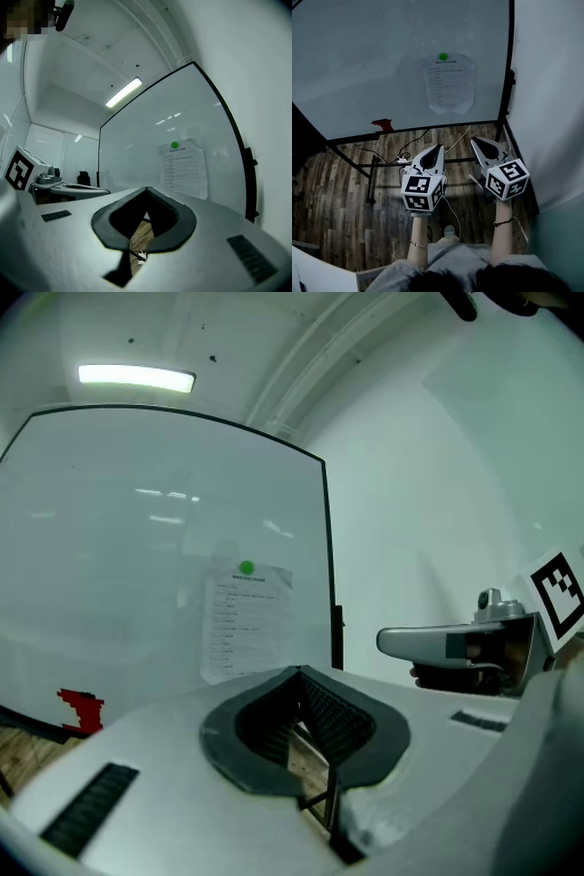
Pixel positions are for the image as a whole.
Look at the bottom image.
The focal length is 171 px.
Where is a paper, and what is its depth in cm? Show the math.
Position in the image: (245, 622)
Edge pixels: (203, 621), (291, 621)
Span in the image = 291 - 203 = 88 px
Real span ≈ 21.0 cm
Distance from the camera = focal length · real span / span in the image = 171 · 21.0 / 88 = 40.8 cm
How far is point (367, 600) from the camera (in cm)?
89.2
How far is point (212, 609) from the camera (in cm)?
35.0
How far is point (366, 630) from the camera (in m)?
0.870
